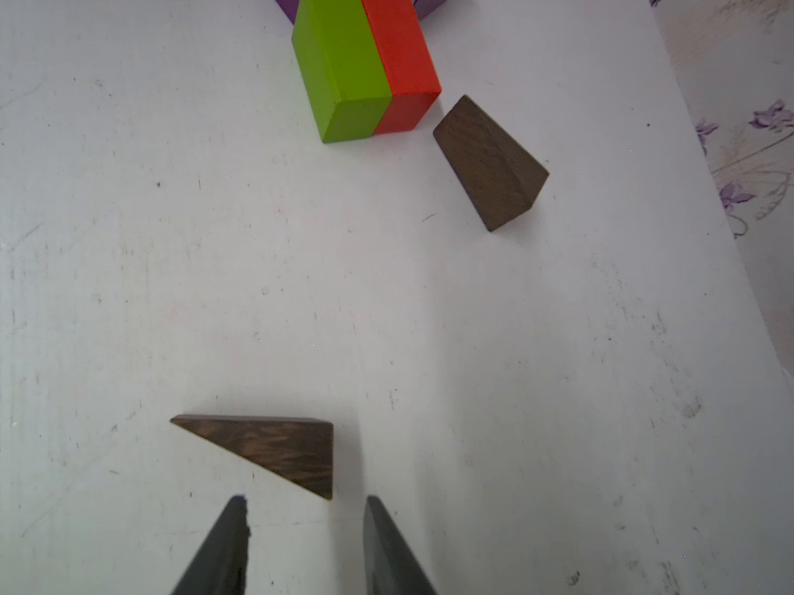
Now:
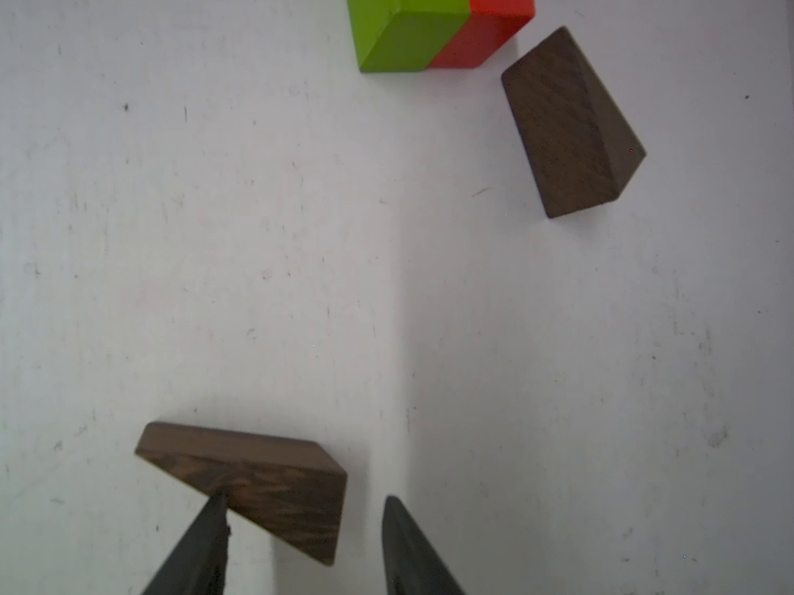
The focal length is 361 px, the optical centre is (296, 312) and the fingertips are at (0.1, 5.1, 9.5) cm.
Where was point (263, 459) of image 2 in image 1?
[266, 419]
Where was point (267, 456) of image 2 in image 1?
[270, 419]
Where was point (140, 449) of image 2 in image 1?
[173, 419]
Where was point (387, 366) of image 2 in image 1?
[368, 357]
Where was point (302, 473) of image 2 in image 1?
[297, 426]
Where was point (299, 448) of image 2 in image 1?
[298, 418]
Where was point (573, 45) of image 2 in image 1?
[474, 105]
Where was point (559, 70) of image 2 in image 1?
[470, 124]
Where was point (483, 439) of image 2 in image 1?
[461, 415]
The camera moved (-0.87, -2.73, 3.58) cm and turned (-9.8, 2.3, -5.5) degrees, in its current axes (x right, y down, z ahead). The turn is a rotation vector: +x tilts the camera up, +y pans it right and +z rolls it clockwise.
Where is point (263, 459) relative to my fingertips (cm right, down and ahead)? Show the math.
Match in image 1: (266, 419)
Lens distortion: small
Without the rotation = (266, 419) rotated by (9.8, -2.3, 5.5) degrees = (246, 351)
Shift in y = 351 - 459 = -108 px
Pixels from centre = 351 - 312 = 39 px
Depth = (focal length * move down - pixels from centre * move ahead) / shift = (361 * (-2.73) - 39 * 3.58) / (-108) = (-985.53 - 139.62) / (-108) = -1125.15 / (-108) = 10.4 cm
Right of the camera: about -1.0 cm
Down from the camera: about 4.0 cm
Offset = (right, down, depth) - fingertips = (-1.0, 4.0, 10.4) - (0.1, 5.1, 9.5) = (-1.1, -1.1, 0.9) cm
Between the fingers? maybe
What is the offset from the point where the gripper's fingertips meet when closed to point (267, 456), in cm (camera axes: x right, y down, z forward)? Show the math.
Match in image 1: (270, 419)
Lens distortion: small
Without the rotation = (270, 419) rotated by (9.8, -2.3, 5.5) degrees = (250, 351)
Shift in y = 351 - 456 = -105 px
Pixels from centre = 351 - 312 = 39 px
Depth = (focal length * move down - pixels from centre * move ahead) / shift = (361 * (-2.73) - 39 * 3.58) / (-105) = (-985.53 - 139.62) / (-105) = -1125.15 / (-105) = 10.7 cm
Right of the camera: about -0.9 cm
Down from the camera: about 4.0 cm
Offset = (right, down, depth) - fingertips = (-0.9, 4.0, 10.7) - (0.1, 5.1, 9.5) = (-1.0, -1.1, 1.2) cm
Between the fingers? no
